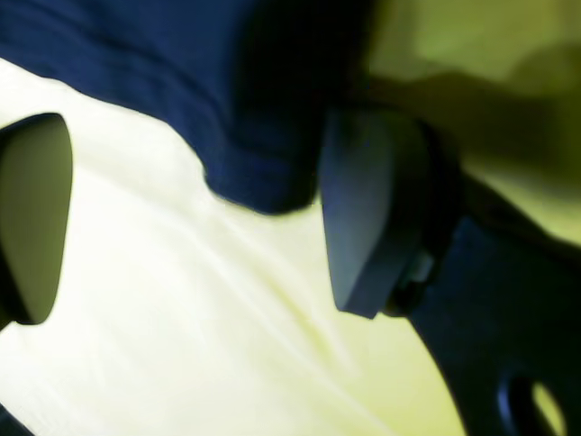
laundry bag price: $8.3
**how much behind the surface at (x=232, y=166) is the surface at (x=147, y=406)
Measure in millimeters. A rough figure will do. Write numbers in words.**
one hundred ninety-two millimetres

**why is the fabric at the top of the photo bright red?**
it isn't red, the fabric at the top is dark navy blue.

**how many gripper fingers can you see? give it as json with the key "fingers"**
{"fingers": 2}

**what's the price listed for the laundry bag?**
the laundry bag is listed at $8.3.

**In terms of distance from the camera, by what margin does the spot at (x=179, y=364) exceed the surface at (x=465, y=42) in millimeters? A rough figure will do. Write numbers in words.**
one hundred sixty-six millimetres

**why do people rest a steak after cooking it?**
resting lets the juices settle back into the meat so less runs out when you cut it.

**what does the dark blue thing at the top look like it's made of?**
fabric, some kind of woven cloth

